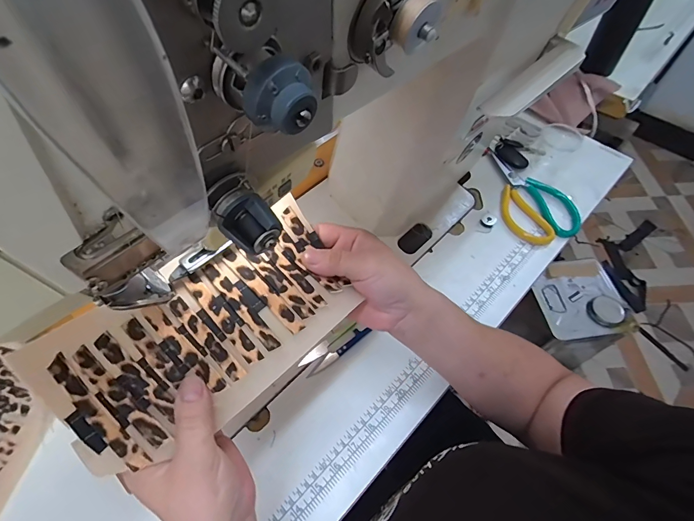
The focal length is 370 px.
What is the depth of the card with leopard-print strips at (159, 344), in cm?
26.0
